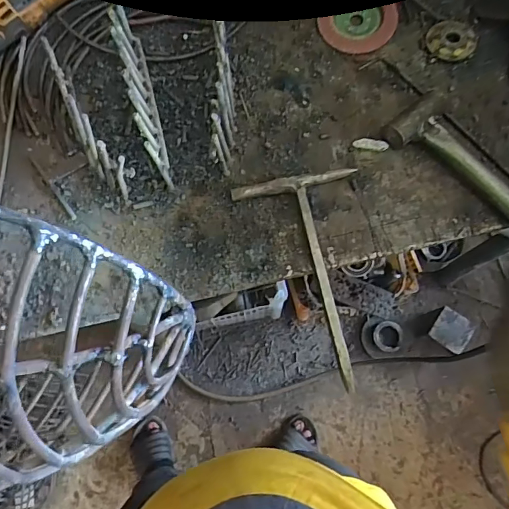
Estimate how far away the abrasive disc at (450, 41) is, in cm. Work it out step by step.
Endpoints: (424, 41), (477, 41)
Actual size ≈ 6.2 cm
Size in the image = 477 − 424 = 53 px
Focal length ≈ 450 px
Distance = focal length × actual size ÷ size in the image = 450 × 6.2 ÷ 53 = 52.6 cm
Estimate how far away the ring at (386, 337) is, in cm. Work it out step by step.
Endpoints: (387, 320), (387, 353)
Actual size ≈ 9.1 cm
Size in the image = 353 − 320 = 33 px
Distance = focal length × actual size ÷ size in the image = 450 × 9.1 ÷ 33 = 124.1 cm
